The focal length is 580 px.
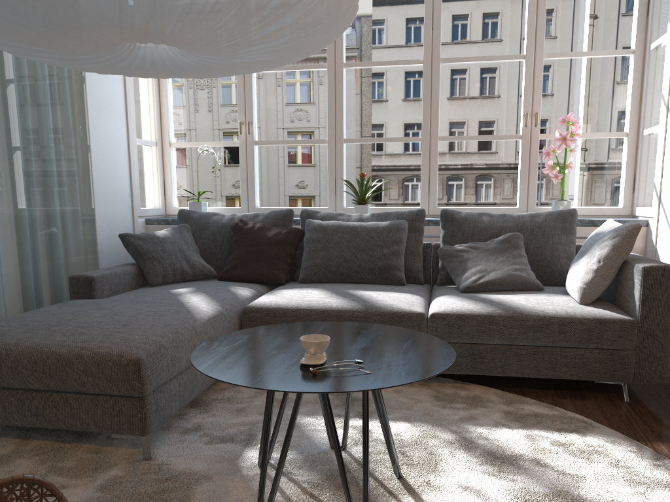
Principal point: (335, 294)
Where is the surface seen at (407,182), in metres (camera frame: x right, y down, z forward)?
(7.30, -11.36, 58.40)

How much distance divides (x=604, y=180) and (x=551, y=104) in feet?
28.7

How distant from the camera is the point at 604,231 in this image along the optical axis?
9.83 feet

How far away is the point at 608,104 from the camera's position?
1882 inches

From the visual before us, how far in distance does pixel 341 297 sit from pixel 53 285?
1.66m

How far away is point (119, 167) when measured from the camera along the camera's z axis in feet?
12.9

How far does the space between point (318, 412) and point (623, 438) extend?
49.4 inches

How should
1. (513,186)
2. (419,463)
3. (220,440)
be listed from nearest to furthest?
(419,463) < (220,440) < (513,186)

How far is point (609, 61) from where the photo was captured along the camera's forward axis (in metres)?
47.3

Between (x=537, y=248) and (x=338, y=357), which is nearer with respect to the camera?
(x=338, y=357)

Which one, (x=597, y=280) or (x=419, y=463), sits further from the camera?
(x=597, y=280)

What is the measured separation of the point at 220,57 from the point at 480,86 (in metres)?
57.3

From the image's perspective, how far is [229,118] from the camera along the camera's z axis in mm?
61612

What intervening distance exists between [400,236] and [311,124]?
193 ft

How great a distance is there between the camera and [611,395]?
2815 mm

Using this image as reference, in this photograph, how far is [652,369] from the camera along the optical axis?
8.76 ft

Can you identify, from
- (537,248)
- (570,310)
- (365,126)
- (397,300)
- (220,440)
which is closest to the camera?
(220,440)

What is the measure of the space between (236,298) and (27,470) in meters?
1.35

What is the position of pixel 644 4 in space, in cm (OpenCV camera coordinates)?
(201, -188, 375)

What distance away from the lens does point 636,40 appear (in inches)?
149

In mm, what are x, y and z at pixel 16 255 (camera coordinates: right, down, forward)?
(-1663, -205, 3017)

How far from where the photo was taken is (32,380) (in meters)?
2.13

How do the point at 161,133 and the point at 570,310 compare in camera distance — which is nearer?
the point at 570,310
